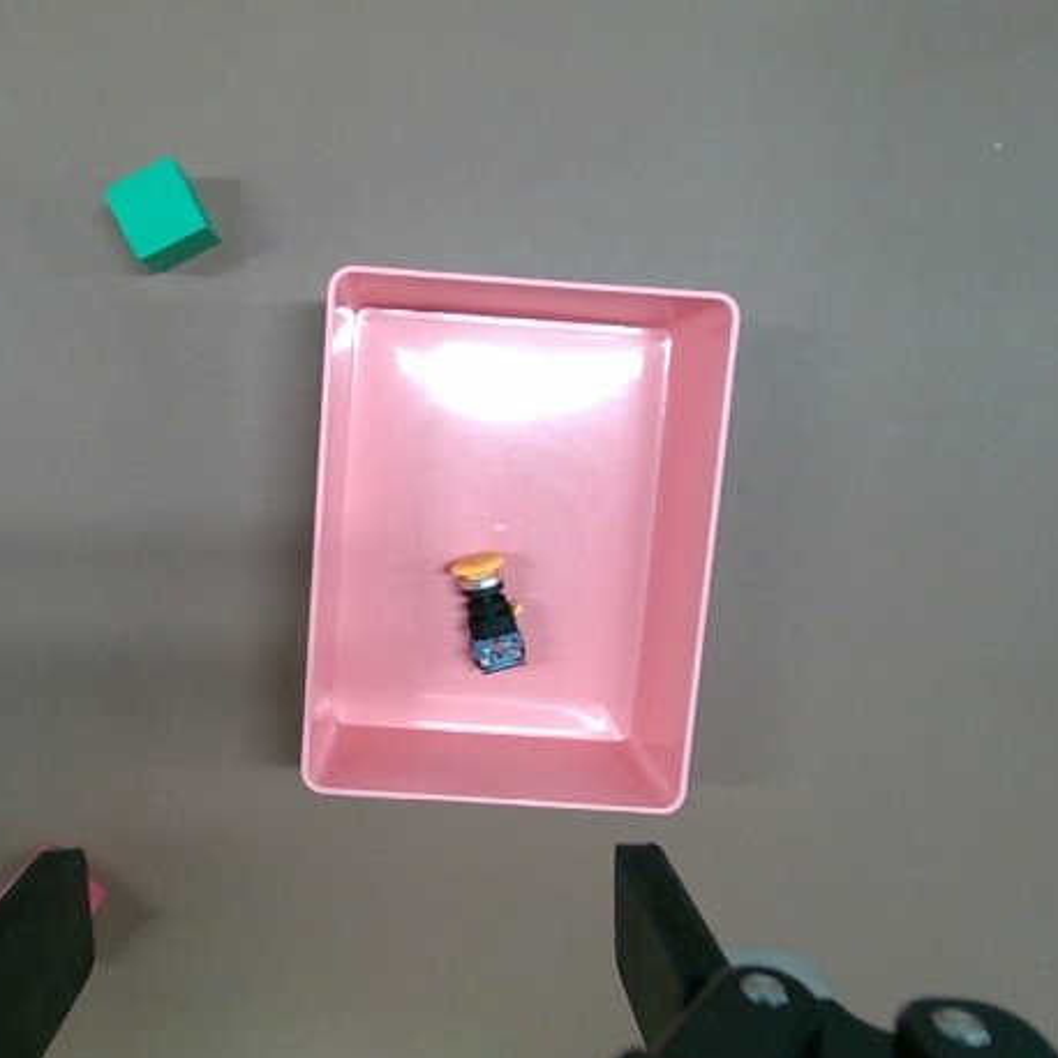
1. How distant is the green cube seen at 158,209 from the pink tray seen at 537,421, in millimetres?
282 mm
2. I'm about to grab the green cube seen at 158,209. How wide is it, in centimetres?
5.2 cm
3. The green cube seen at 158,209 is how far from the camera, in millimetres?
555 mm
